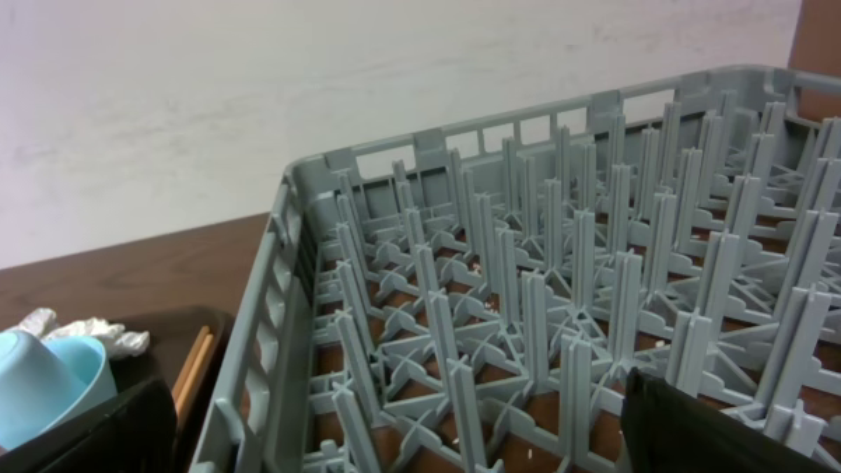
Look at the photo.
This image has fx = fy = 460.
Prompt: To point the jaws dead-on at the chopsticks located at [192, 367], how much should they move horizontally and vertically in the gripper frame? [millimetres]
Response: left: 159 mm / down: 165 mm

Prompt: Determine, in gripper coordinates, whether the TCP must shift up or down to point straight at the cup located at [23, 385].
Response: down

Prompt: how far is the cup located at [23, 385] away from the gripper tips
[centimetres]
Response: approx. 30.3 cm

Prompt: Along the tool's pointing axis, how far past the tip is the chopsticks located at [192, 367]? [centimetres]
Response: approx. 21.7 cm

